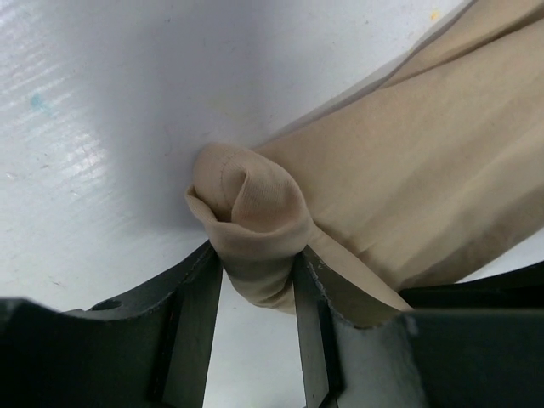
Depth to pixel x=48, y=282, please. (in cm) Just the number.
14.3

Which of pixel x=110, y=259 and pixel x=525, y=151 is at the front, depth-wise?
pixel x=110, y=259

closer to camera: pixel x=211, y=44 or pixel x=410, y=209?
pixel x=211, y=44

Tell me the distance between the camera and pixel x=286, y=358. (in cm) Just the number.
26.3

what depth is pixel x=336, y=291 at
(in cm) Just the number.
8.7

Checking: how far is pixel x=286, y=358 from pixel x=110, y=259 (cm)? Just the number.
17.3

